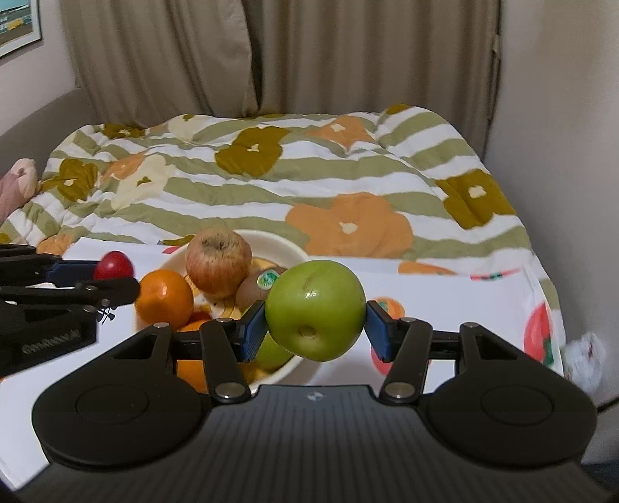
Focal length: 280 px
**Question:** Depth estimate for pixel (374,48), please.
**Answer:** 978 mm.

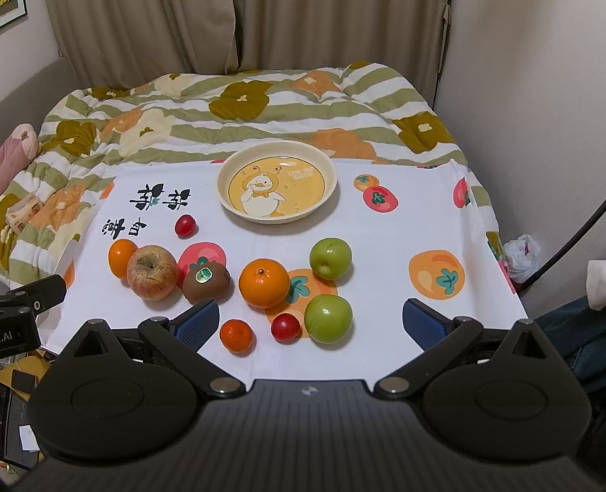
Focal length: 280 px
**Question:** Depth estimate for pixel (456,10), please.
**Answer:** 843 mm.

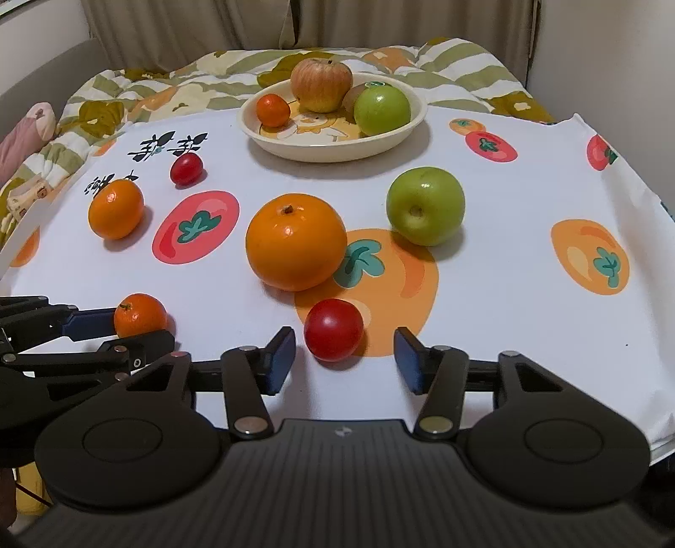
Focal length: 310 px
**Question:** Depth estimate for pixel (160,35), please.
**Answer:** 1062 mm.

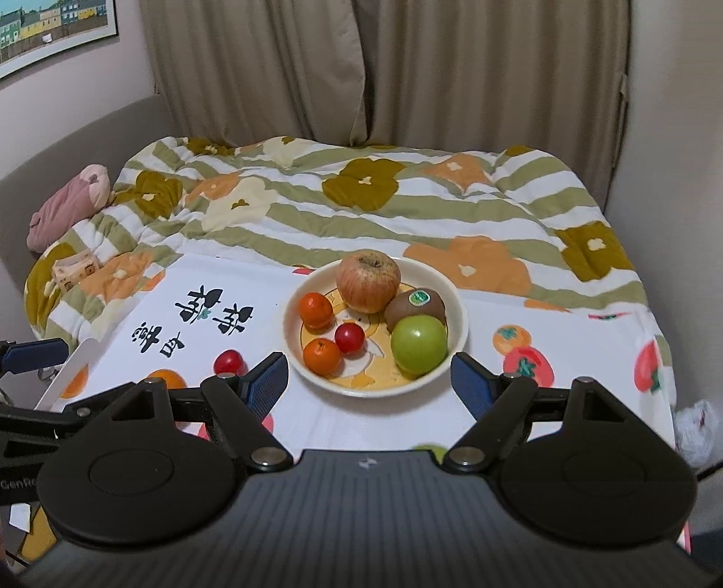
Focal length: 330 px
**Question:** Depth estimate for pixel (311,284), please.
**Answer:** 398 mm.

